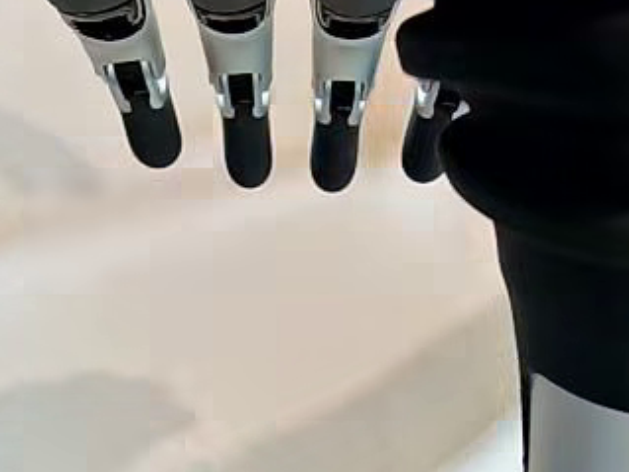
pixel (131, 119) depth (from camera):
16 cm
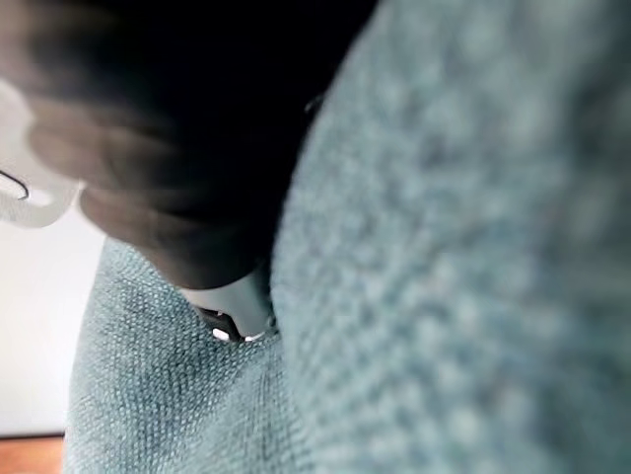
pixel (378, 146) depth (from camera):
6 cm
